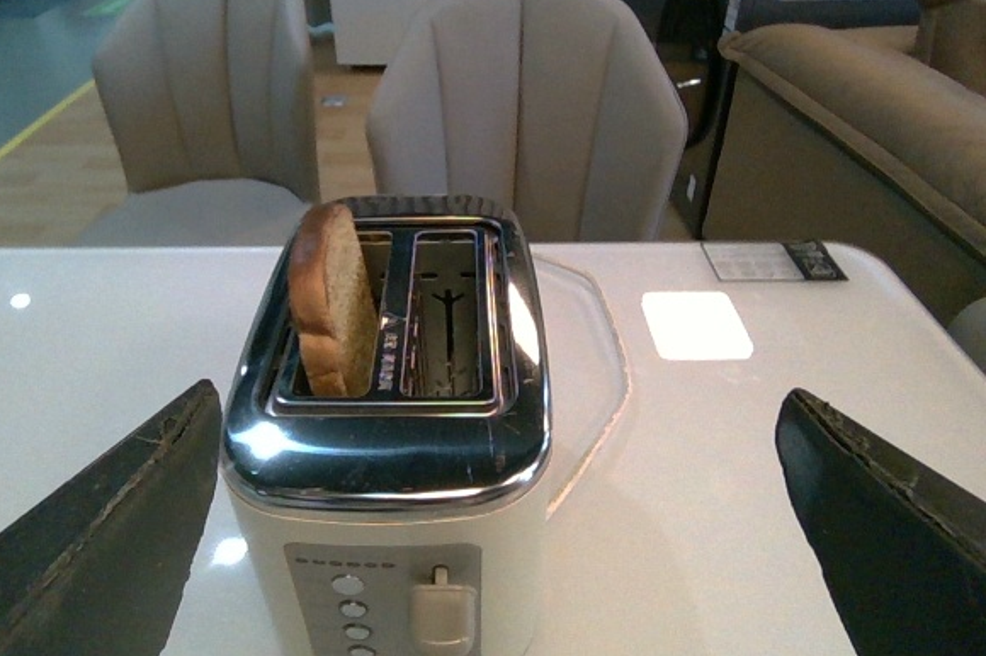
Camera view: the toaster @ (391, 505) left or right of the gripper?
left
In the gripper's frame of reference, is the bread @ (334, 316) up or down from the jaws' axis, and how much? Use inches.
down: 4.7 inches
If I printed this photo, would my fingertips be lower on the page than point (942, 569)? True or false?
false
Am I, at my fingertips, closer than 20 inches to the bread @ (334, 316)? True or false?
true
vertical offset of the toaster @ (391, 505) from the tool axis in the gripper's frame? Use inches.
down: 5.9 inches
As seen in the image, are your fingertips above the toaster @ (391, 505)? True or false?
true
